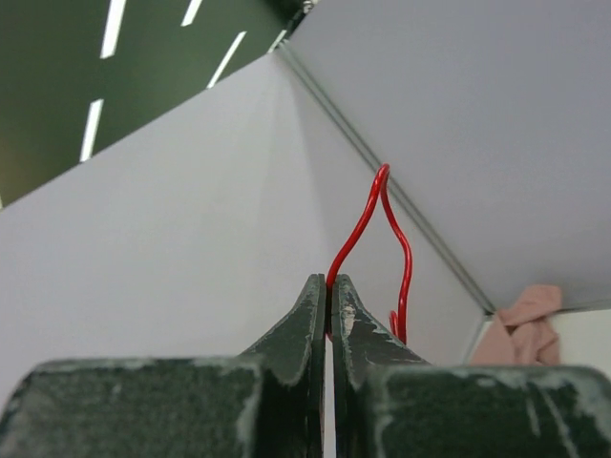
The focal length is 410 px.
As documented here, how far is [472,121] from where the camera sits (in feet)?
2.87

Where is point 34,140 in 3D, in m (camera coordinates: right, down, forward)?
(-1.722, -0.565, 2.747)

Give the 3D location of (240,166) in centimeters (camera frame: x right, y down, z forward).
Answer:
(-14.1, -13.7, 91.5)

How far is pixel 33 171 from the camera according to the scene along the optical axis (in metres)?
2.91

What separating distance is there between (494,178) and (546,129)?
0.17 metres

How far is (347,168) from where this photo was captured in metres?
1.07

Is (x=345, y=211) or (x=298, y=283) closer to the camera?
(x=298, y=283)

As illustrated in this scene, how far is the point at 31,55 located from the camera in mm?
2271

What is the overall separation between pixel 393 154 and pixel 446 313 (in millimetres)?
458

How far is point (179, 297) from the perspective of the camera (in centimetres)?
77.8

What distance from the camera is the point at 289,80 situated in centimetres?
104.7

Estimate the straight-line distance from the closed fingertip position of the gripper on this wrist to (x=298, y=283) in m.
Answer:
0.77

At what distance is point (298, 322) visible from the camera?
0.322ft

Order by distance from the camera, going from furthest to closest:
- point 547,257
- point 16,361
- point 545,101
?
point 547,257 > point 545,101 > point 16,361

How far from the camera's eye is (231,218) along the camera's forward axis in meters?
0.87

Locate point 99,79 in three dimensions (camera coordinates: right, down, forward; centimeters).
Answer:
(-133.4, -97.4, 277.5)

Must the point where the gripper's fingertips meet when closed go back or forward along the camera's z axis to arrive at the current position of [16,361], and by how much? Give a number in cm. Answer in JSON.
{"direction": "forward", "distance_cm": 48.7}

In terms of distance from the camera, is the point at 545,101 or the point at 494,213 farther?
the point at 494,213

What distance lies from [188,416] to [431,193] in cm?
109.0

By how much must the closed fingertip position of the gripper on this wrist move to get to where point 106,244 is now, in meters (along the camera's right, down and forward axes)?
(-0.354, 0.008, 0.592)

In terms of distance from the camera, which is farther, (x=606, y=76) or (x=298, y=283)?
(x=298, y=283)

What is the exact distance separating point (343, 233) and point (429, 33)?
1.560 feet

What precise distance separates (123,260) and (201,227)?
0.510ft

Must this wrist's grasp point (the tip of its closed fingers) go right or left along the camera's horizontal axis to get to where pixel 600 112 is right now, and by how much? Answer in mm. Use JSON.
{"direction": "right", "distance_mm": 530}

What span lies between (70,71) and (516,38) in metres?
2.62

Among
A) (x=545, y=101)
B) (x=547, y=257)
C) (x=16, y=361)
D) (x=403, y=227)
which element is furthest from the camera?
(x=403, y=227)

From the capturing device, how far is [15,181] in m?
2.84
